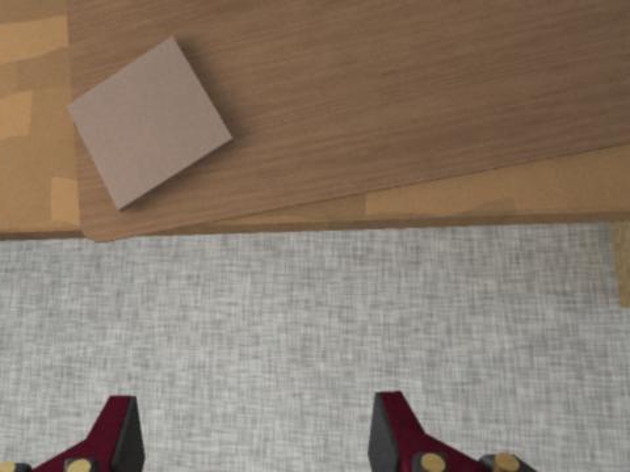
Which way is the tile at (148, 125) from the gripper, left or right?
left

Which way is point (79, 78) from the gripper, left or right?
left

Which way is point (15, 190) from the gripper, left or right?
left

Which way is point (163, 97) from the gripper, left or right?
left

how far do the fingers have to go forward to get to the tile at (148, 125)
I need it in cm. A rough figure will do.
17

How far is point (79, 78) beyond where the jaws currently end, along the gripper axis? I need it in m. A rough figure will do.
0.20

